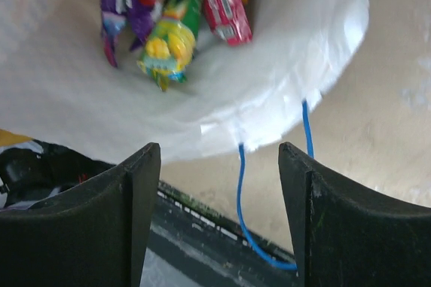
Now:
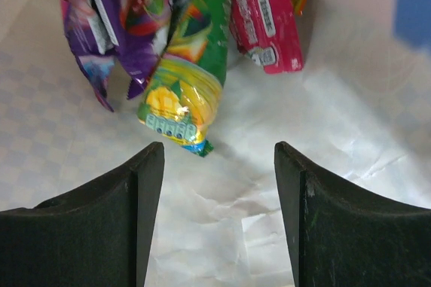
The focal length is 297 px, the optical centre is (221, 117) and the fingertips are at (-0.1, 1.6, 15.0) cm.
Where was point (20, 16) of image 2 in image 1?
[61, 5]
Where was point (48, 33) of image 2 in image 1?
[78, 17]
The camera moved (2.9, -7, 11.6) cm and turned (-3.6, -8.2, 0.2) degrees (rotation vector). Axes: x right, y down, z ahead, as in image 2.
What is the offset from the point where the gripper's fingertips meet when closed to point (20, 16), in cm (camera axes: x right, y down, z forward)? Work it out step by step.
Same point in image 1: (61, 5)
Lens distortion: small
Corrected for the turn = (61, 5) rotated by (3.6, 8.2, -0.2) degrees = (109, -8)
Shift in x = 109 − 20 = 89 px
Pixels from centre = 109 − 221 = -112 px
Depth = (focal length × move right − pixels from centre × move ahead) ÷ shift = (297 × 2.9 − (-112) × 11.6) ÷ 89 = (861.3 − (-1299.2)) ÷ 89 = 2160.5 ÷ 89 = 24.3 cm
Right of the camera ≈ -16.7 cm
Down from the camera ≈ -8.3 cm
From the fingertips = (right, down, depth) − fingertips = (-16.7, -8.3, 24.3) − (-0.1, 1.6, 15.0) = (-16.6, -9.9, 9.3) cm
Would closing now pinch that exact spot? no
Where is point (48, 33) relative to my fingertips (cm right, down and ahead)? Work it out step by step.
Same point in image 1: (78, 17)
Lens distortion: small
Corrected for the turn = (78, 17) rotated by (3.6, 8.2, -0.2) degrees = (124, 2)
Shift in x = 124 − 48 = 76 px
Pixels from centre = 124 − 221 = -97 px
Depth = (focal length × move right − pixels from centre × move ahead) ÷ shift = (297 × 2.9 − (-97) × 11.6) ÷ 76 = (861.3 − (-1125.2)) ÷ 76 = 1986.5 ÷ 76 = 26.1 cm
Right of the camera ≈ -15.4 cm
Down from the camera ≈ -7.5 cm
From the fingertips = (right, down, depth) − fingertips = (-15.4, -7.5, 26.1) − (-0.1, 1.6, 15.0) = (-15.3, -9.1, 11.1) cm
Would closing now pinch that exact spot? no
